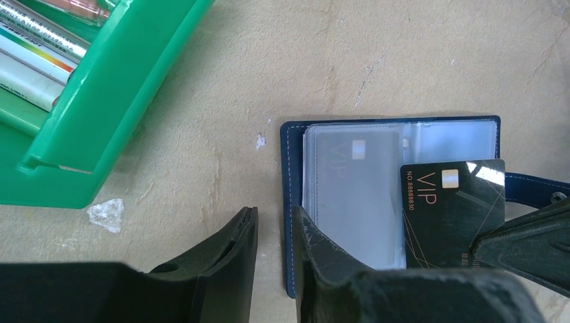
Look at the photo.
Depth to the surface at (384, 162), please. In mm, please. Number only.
171
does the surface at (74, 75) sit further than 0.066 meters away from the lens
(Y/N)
Y.
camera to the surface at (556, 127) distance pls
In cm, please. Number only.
22.4
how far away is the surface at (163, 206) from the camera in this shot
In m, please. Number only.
0.149
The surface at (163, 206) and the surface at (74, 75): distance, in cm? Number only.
7.5
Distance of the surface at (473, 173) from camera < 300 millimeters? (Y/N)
Y.
